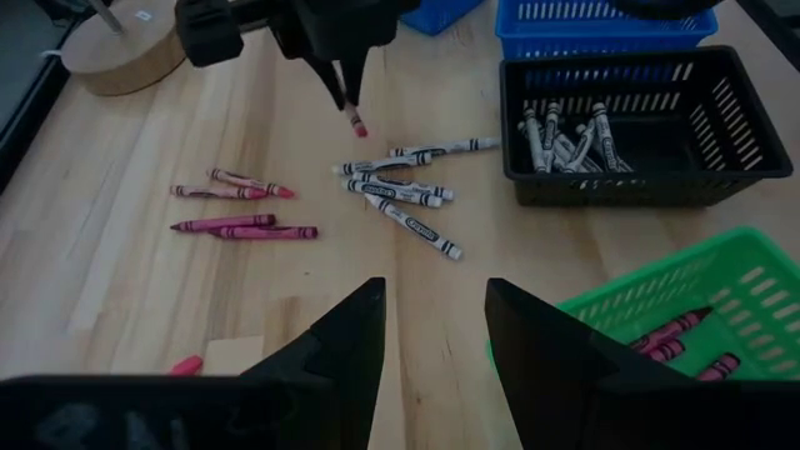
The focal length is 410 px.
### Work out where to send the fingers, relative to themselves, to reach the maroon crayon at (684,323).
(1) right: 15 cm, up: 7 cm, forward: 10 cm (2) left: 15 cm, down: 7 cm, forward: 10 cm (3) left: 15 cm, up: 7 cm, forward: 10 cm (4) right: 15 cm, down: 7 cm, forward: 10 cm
4

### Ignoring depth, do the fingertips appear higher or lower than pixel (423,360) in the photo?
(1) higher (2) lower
1

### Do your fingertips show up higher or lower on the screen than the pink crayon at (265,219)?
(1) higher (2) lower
2

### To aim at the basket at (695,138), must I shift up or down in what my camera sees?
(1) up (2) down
1

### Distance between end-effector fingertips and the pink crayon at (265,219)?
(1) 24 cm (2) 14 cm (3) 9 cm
1

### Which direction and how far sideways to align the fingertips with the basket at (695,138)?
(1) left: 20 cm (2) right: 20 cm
2

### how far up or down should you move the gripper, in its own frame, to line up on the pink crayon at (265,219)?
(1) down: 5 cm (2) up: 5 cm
1

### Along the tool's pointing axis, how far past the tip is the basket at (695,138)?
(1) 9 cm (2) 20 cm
2

